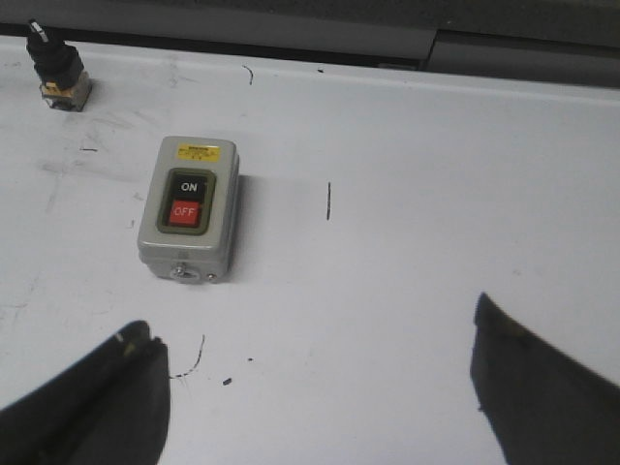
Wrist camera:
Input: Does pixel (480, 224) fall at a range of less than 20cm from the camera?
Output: nope
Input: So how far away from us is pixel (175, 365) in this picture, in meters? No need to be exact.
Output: About 0.32m from the camera.
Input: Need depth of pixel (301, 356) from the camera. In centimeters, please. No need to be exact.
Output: I'd say 33cm.
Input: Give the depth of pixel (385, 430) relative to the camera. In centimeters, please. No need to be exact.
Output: 31cm, roughly.
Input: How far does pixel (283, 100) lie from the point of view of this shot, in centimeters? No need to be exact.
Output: I'd estimate 45cm.
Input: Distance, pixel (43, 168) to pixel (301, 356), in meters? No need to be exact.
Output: Straight line: 0.26m.
